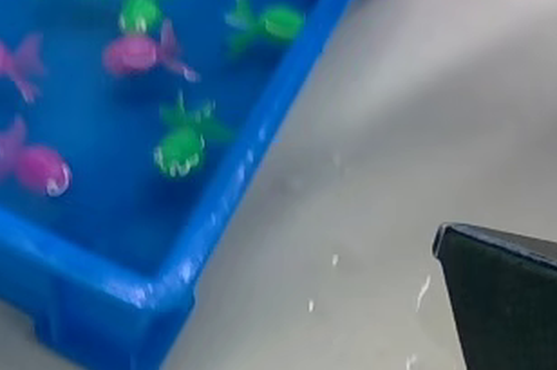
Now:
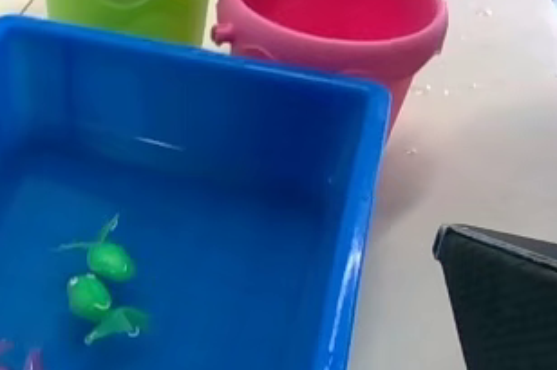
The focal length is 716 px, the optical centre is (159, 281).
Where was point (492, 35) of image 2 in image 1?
out of view
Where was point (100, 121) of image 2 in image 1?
out of view
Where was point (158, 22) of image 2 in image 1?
out of view
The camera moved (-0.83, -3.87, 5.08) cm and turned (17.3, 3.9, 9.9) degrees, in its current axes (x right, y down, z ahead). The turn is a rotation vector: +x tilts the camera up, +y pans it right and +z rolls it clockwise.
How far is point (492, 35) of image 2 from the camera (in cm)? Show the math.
Match in image 1: out of view, so can't triangulate
Depth by eye ≈ 52.4 cm
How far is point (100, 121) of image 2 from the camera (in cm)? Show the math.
Match in image 1: out of view, so can't triangulate
Depth by eye ≈ 36.1 cm
